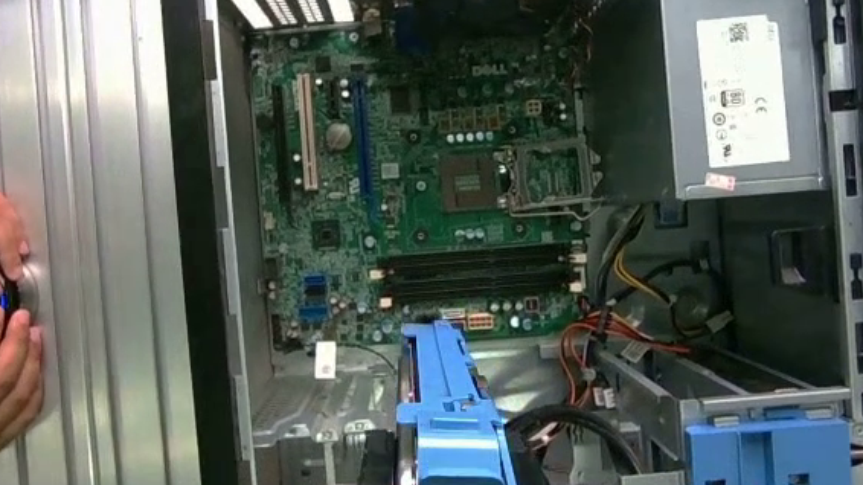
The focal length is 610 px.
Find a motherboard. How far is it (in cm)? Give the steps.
Position in the image: (426, 179)
Endpoints: (259, 192), (591, 175)
Size in the image = sqrt((591 - 259)^2 + (192 - 175)^2) = 332 px
Actual size: about 24.5 cm
Depth = focal length * actual size / size in the image = 610 * 24.5 / 332 = 45.0 cm
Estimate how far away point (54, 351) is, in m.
0.481
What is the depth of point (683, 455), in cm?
31.4
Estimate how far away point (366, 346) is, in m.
0.461
